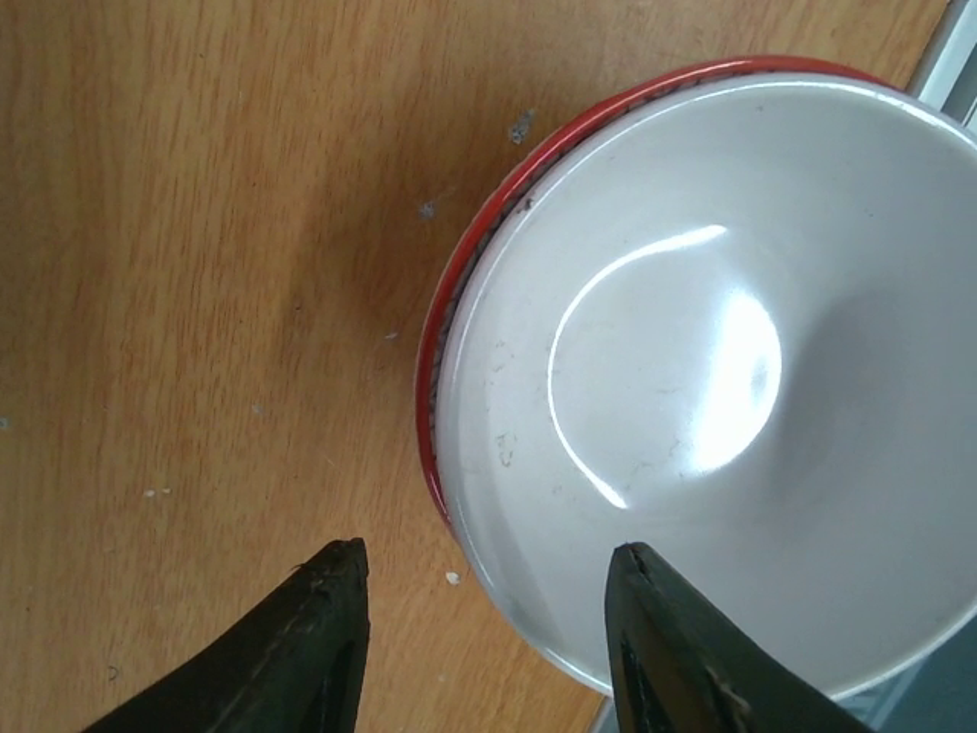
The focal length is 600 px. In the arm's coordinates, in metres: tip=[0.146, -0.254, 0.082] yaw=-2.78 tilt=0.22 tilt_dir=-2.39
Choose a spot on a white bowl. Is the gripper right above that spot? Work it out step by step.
White bowl: at (710, 362)
Where the gripper would land: (481, 551)
Offset right in the picture ≈ 0.061 m
Offset up in the picture ≈ 0.015 m
Picture right, in the arm's axes = (cos(yaw), sin(yaw)) = (cos(-2.78), sin(-2.78)) = (-0.935, -0.354)
Picture up, in the arm's axes = (-sin(yaw), cos(yaw)) = (0.354, -0.935)
Move = offset right × picture right + offset up × picture up = 0.061 × (-0.935, -0.354) + 0.015 × (0.354, -0.935) = (-0.052, -0.036) m
Target = tip + move = (0.146, -0.254) + (-0.052, -0.036) = (0.094, -0.290) m
Length of the move = √((-0.052)² + (-0.036)²) = 0.063 m
Lined up (within 0.02 m)? 0.063 ≥ 0.02, so no
